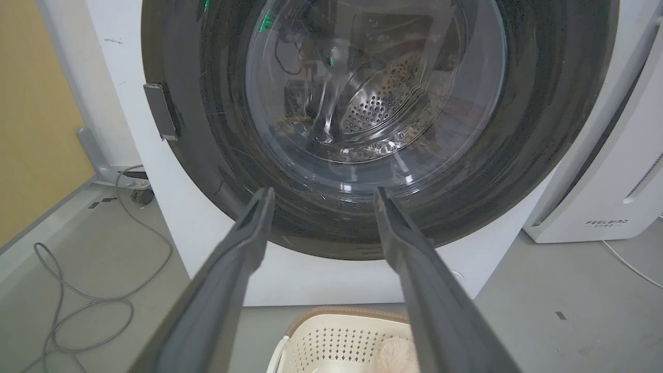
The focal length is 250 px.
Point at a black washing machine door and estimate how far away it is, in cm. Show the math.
Location: (544, 130)
Endpoints: (158, 130), (580, 130)
Size in pixels = 580 - 158 = 422 px
Real size ≈ 48.6 cm
Distance = focal length · real size / size in pixels = 250 · 48.6 / 422 = 28.8 cm
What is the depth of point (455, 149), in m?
0.365
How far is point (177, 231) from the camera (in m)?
0.418
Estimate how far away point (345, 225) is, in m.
0.381
